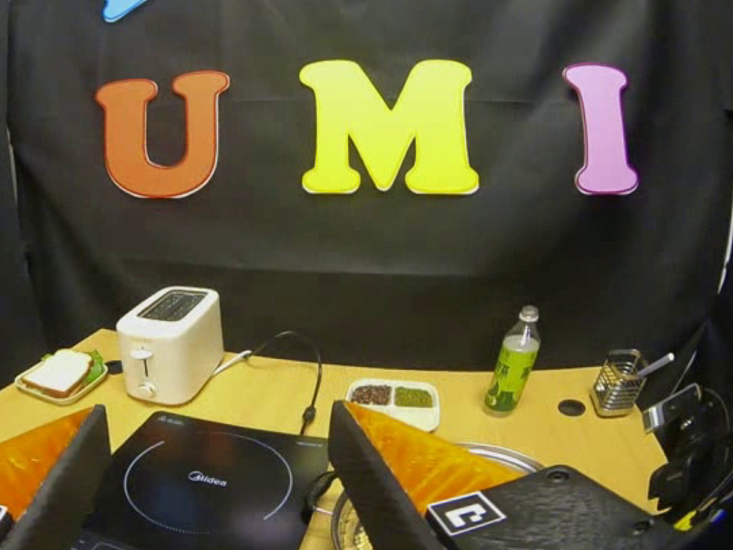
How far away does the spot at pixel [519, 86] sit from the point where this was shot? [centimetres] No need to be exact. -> approx. 73 centimetres
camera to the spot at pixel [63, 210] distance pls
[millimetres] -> approx. 770 millimetres
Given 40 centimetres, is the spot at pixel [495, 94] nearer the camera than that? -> nope
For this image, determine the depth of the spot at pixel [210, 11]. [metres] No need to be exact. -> approx. 0.66 metres
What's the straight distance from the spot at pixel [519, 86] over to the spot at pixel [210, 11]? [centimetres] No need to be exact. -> approx. 63 centimetres
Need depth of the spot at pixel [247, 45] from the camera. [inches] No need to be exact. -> approx. 27 inches
